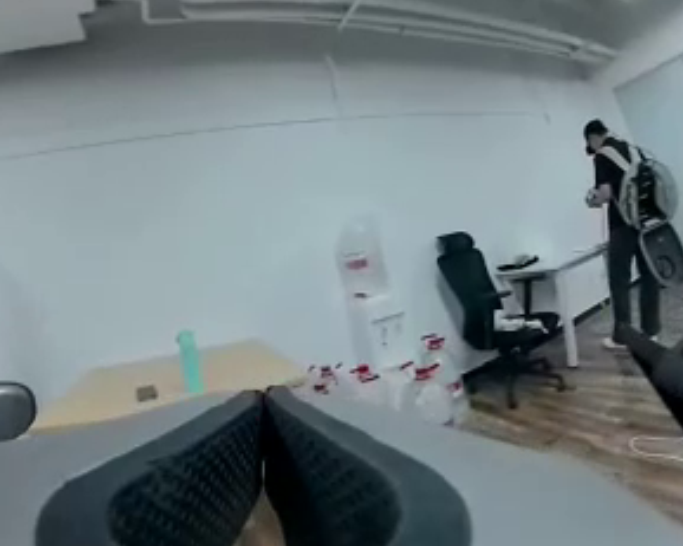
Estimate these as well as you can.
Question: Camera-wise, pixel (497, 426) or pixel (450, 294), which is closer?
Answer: Pixel (497, 426)

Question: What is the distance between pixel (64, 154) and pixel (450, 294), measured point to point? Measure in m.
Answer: About 3.22 metres

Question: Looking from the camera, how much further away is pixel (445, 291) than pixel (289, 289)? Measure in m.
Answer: About 0.53 metres

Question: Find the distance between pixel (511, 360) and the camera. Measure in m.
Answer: About 2.79 metres

